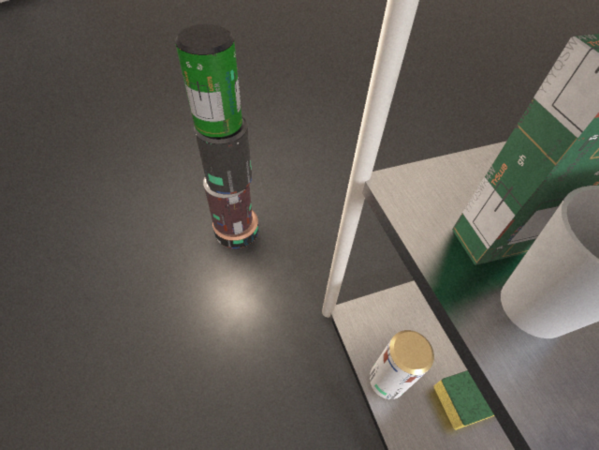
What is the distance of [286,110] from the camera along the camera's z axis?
0.960m

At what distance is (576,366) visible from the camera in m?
0.257

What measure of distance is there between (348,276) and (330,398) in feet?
0.692

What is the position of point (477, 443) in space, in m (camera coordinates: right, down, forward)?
(0.242, 0.296, 0.497)

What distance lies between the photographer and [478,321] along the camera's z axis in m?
0.274

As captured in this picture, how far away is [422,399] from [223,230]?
0.416m

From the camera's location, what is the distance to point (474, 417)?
0.481 meters

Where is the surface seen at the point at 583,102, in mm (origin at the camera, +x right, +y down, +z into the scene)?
(149, -64, 192)

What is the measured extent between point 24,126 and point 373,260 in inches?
34.53

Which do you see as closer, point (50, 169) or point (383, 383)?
point (383, 383)

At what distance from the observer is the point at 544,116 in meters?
0.215

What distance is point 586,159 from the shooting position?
21.8 cm

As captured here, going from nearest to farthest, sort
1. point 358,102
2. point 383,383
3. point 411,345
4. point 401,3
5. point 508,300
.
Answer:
1. point 401,3
2. point 508,300
3. point 411,345
4. point 383,383
5. point 358,102

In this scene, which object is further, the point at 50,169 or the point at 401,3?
the point at 50,169

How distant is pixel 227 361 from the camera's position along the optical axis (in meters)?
0.566

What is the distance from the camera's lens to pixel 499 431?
0.507 metres

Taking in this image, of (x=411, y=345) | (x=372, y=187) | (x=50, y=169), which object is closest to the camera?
(x=372, y=187)

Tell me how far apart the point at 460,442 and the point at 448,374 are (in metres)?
0.088

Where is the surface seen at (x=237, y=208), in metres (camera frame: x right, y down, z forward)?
(-0.104, -0.027, 0.611)

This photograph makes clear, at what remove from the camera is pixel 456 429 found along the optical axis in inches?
19.92

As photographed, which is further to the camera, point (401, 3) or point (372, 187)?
point (372, 187)

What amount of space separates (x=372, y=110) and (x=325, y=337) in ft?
1.338

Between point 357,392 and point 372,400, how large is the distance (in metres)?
0.028
